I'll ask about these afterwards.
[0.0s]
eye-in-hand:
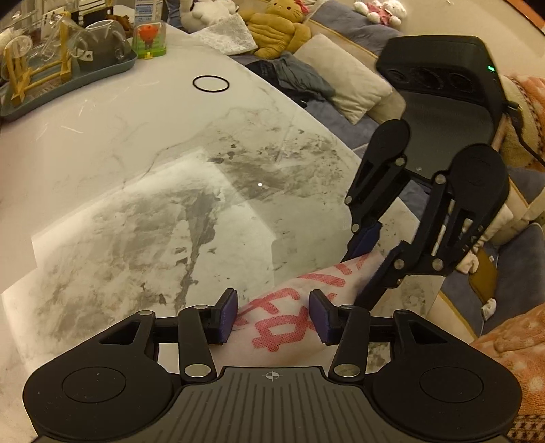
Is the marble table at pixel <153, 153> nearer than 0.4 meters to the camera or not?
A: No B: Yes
B
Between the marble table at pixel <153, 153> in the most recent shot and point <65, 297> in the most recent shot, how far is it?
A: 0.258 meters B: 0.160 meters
B
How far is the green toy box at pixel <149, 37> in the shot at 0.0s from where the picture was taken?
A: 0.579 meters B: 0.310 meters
B
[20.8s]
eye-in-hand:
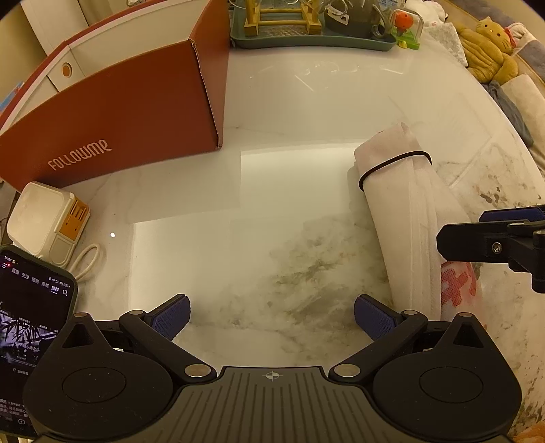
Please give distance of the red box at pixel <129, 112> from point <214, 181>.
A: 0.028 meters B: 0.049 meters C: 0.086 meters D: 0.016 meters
C
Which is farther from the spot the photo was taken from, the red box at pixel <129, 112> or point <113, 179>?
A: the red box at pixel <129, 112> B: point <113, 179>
B
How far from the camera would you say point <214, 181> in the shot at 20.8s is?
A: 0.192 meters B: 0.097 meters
A
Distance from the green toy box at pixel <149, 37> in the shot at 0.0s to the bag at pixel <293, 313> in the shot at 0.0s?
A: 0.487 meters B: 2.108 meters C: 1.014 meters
A
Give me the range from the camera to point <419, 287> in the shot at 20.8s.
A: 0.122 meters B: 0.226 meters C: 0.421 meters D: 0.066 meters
A
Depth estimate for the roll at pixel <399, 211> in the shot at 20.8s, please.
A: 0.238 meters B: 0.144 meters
B
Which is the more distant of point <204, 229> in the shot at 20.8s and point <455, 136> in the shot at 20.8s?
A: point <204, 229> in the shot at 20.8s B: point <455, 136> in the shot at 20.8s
B
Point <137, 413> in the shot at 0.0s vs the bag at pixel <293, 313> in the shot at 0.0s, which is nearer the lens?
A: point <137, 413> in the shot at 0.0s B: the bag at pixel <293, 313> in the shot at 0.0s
A
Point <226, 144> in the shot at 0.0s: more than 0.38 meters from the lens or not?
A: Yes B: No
B
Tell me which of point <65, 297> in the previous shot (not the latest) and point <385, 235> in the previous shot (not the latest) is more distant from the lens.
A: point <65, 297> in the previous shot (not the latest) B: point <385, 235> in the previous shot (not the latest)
B
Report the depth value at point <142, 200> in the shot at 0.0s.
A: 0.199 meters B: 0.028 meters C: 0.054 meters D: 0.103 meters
A
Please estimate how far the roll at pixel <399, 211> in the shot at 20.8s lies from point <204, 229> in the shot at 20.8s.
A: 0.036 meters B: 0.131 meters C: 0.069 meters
B
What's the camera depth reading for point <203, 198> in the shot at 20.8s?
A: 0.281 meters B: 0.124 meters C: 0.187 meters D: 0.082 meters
C
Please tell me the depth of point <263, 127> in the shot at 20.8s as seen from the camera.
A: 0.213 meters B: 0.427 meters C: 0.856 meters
A
